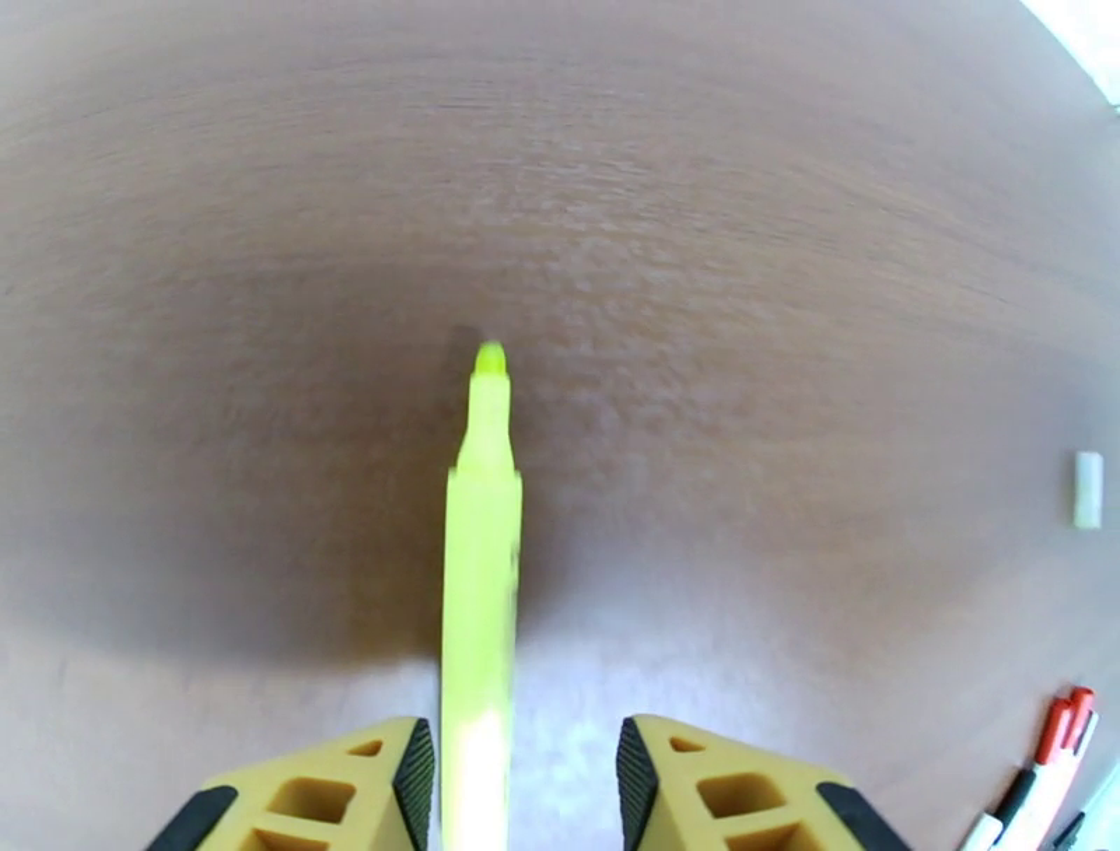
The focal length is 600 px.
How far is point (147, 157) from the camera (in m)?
0.106
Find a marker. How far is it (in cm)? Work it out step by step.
Location: (483, 483)
Opposite edges: (444, 595), (515, 598)
Size in the image = √((515 − 444)² + (598 − 595)²) = 71 px
Actual size ≈ 1.4 cm
Depth = focal length × actual size ÷ size in the image = 600 × 1.4 ÷ 71 = 11.8 cm
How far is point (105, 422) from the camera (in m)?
0.106
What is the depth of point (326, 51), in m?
0.114
